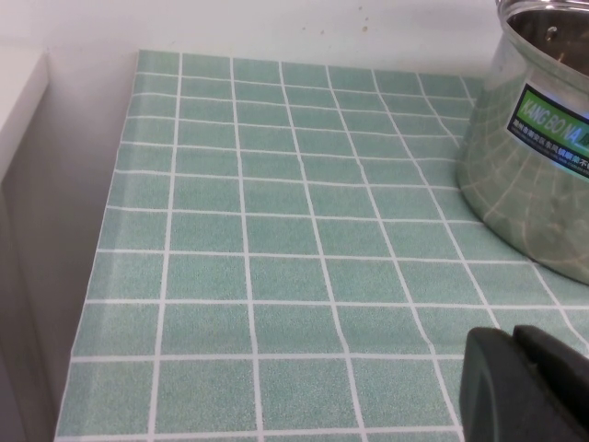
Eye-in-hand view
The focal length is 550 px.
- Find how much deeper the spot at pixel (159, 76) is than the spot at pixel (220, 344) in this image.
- 8.9 inches.
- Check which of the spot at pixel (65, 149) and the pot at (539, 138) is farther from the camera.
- The spot at pixel (65, 149).
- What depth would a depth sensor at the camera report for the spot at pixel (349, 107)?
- 21.3 inches.
